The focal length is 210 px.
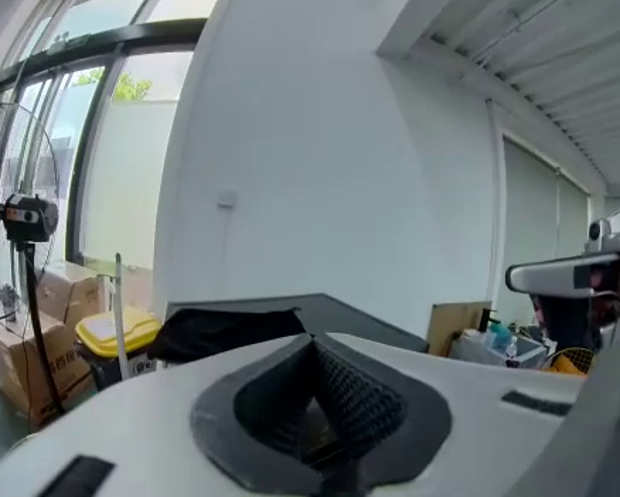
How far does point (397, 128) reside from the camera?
117.4cm

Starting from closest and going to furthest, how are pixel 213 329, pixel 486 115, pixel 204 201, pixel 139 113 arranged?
1. pixel 213 329
2. pixel 204 201
3. pixel 139 113
4. pixel 486 115

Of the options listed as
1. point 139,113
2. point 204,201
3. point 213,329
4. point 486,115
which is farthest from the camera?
point 486,115

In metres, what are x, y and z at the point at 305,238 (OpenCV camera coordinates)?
(-0.026, -0.053, 1.142)

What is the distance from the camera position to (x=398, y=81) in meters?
1.146

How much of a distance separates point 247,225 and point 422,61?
1.712 m

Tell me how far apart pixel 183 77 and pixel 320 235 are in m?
1.582

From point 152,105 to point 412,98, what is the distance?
1.893 metres

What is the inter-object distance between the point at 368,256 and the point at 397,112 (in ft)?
3.114

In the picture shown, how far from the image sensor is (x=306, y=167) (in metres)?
1.106

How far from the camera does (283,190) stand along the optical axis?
43.29 inches

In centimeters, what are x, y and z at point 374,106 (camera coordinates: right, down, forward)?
(40.5, -87.5, 113.5)

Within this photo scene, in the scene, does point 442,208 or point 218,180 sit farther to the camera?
point 442,208

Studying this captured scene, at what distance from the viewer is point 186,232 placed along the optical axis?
3.399 feet

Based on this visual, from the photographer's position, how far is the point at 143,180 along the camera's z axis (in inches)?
47.96

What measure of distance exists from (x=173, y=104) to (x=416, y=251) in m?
1.973

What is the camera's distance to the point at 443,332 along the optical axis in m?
1.337

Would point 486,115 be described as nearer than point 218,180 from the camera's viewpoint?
No

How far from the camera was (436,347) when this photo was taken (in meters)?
1.337

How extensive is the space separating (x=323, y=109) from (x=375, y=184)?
0.538m

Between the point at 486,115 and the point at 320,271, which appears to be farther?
the point at 486,115

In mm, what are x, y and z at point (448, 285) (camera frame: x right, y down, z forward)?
(953, 270, 1339)

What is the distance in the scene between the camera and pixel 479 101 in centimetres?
129.7
